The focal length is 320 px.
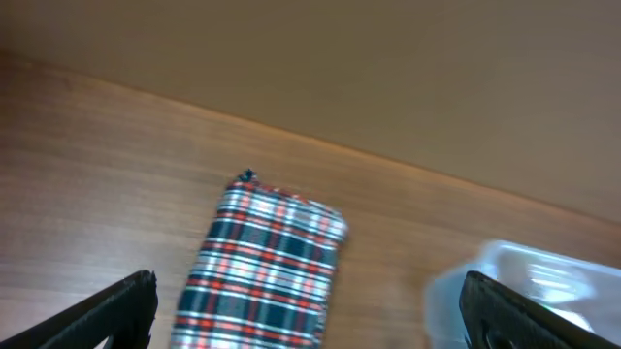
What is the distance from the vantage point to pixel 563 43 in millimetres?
282

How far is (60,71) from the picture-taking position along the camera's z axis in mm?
415

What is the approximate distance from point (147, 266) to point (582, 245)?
0.671 m

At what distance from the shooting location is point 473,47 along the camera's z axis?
29.8 cm

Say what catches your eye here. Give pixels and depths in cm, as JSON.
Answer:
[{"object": "plaid cloth", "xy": [267, 271], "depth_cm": 32.3}]

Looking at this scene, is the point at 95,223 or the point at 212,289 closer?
the point at 212,289

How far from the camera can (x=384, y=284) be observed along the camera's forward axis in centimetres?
41.1

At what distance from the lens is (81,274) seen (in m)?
0.328

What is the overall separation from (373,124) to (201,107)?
0.241 meters

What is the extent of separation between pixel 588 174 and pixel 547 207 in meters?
0.101

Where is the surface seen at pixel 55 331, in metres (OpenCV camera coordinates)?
(-0.050, 0.030, 0.061)

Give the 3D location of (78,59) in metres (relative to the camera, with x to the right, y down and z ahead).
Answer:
(-0.296, -0.147, 0.394)

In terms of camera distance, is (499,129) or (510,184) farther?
(510,184)

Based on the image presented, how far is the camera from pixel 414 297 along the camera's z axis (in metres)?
0.414

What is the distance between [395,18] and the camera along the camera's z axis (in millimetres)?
284

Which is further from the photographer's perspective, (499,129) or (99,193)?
(499,129)

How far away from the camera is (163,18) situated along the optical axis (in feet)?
1.049

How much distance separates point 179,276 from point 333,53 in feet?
0.972
